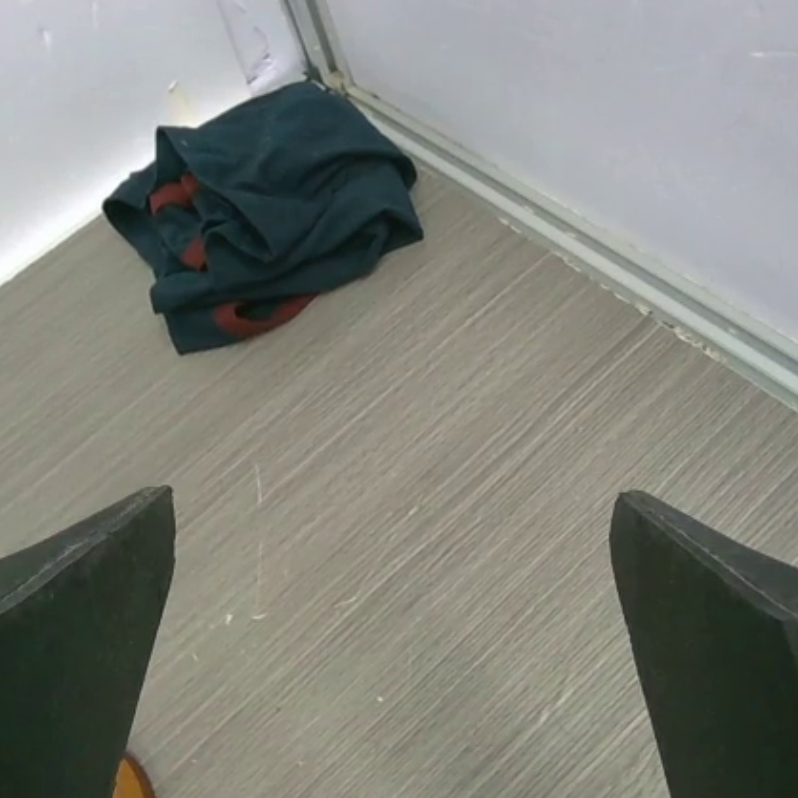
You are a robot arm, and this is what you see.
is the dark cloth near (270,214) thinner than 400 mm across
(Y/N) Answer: Y
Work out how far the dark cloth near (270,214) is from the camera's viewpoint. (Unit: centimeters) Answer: 46.2
